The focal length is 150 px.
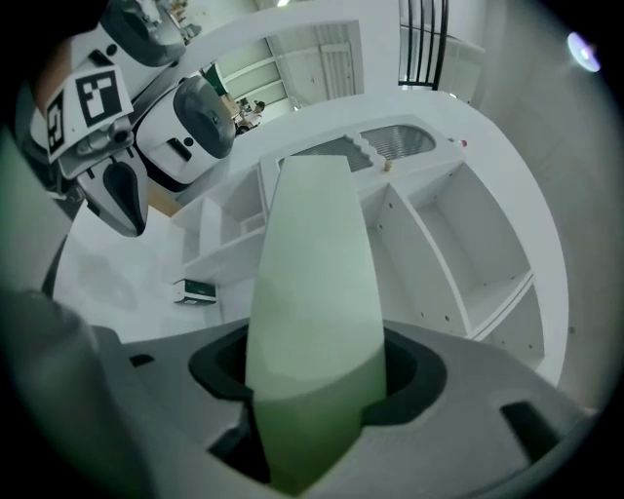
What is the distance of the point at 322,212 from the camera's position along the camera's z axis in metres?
0.099

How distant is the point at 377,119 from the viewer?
0.426m

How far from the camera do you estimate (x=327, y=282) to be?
0.249 feet

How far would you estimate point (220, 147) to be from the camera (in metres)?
0.670

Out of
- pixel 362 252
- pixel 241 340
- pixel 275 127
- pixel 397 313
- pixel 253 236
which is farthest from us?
pixel 275 127

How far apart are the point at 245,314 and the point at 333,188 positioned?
619 mm

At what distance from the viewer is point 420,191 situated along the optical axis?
16.29 inches

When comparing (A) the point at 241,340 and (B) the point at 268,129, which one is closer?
(A) the point at 241,340

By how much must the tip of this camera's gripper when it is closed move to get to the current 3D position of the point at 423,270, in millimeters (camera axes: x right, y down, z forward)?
(282, 7, 210)

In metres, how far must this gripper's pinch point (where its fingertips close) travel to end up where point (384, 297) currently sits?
0.452

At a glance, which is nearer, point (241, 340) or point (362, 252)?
point (241, 340)

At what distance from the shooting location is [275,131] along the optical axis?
1024mm

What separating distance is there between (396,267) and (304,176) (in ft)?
1.601

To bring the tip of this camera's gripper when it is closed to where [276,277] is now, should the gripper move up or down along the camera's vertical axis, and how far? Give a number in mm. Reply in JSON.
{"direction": "up", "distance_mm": 36}

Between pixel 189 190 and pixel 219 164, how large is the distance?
34.2 cm

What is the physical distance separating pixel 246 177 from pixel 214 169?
2.910 ft

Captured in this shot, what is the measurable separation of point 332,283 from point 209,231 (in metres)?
0.545

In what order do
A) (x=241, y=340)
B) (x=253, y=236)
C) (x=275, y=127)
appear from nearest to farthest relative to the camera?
(x=241, y=340) < (x=253, y=236) < (x=275, y=127)

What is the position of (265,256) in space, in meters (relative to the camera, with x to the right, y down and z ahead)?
(-0.028, 0.006, 0.083)

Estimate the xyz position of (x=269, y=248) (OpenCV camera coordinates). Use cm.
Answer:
(-2.7, 0.1, 8.7)

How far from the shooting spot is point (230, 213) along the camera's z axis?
0.616m

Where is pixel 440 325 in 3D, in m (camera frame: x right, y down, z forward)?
(0.328, 0.204, 0.284)

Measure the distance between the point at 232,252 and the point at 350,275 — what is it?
1.369 feet

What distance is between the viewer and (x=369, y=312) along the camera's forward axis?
0.225ft

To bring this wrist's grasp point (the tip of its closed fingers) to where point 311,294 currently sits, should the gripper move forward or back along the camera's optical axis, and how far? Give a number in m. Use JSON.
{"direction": "back", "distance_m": 0.034}

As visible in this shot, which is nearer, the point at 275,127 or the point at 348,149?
the point at 348,149

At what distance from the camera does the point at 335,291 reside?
73 mm
